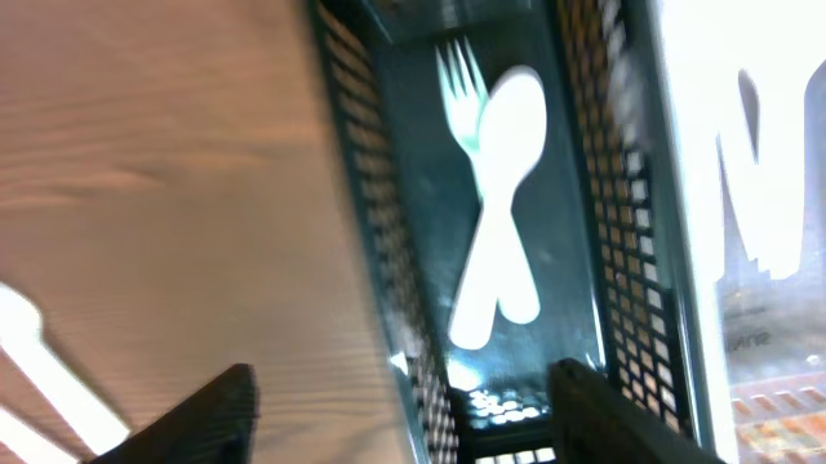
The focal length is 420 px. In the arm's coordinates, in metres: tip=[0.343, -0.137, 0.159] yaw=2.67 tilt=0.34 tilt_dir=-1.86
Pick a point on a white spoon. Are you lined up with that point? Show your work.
White spoon: pixel (514, 116)
Where the gripper would land: (432, 255)
Error right in the image ≈ 0.043 m
Error up in the image ≈ 0.080 m
Image right, in the arm's axes = (cos(yaw), sin(yaw)) = (cos(2.67), sin(2.67)) = (-0.891, 0.454)
Image up, in the arm's axes = (-sin(yaw), cos(yaw)) = (-0.454, -0.891)
Move = error right × image right + error up × image up = 0.043 × (-0.891, 0.454) + 0.080 × (-0.454, -0.891) = (-0.075, -0.052) m
New position = tip + move = (0.343, -0.137) + (-0.075, -0.052) = (0.268, -0.189) m
Distance to move = √((-0.075)² + (-0.052)²) = 0.091 m
Lined up (within 0.02 m)? 0.091 ≥ 0.02, so no
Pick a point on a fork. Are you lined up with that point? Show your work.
Fork: pixel (462, 88)
Where the gripper would land: (432, 255)
Error right in the image ≈ 0.016 m
Error up in the image ≈ 0.099 m
Image right, in the arm's axes = (cos(yaw), sin(yaw)) = (cos(2.67), sin(2.67)) = (-0.891, 0.454)
Image up, in the arm's axes = (-sin(yaw), cos(yaw)) = (-0.454, -0.891)
Move = error right × image right + error up × image up = 0.016 × (-0.891, 0.454) + 0.099 × (-0.454, -0.891) = (-0.059, -0.081) m
New position = tip + move = (0.343, -0.137) + (-0.059, -0.081) = (0.284, -0.218) m
Distance to move = √((-0.059)² + (-0.081)²) = 0.100 m
Lined up (within 0.02 m)? 0.100 ≥ 0.02, so no
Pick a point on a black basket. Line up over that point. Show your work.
Black basket: pixel (595, 204)
Where the gripper would land: (432, 255)
Error right in the image ≈ 0.089 m
Error up in the image ≈ 0.034 m
Image right, in the arm's axes = (cos(yaw), sin(yaw)) = (cos(2.67), sin(2.67)) = (-0.891, 0.454)
Image up, in the arm's axes = (-sin(yaw), cos(yaw)) = (-0.454, -0.891)
Move = error right × image right + error up × image up = 0.089 × (-0.891, 0.454) + 0.034 × (-0.454, -0.891) = (-0.095, 0.010) m
New position = tip + move = (0.343, -0.137) + (-0.095, 0.010) = (0.248, -0.127) m
Distance to move = √((-0.095)² + 0.010²) = 0.096 m
Lined up before moving (within 0.02 m)? 0.096 ≥ 0.02, so no
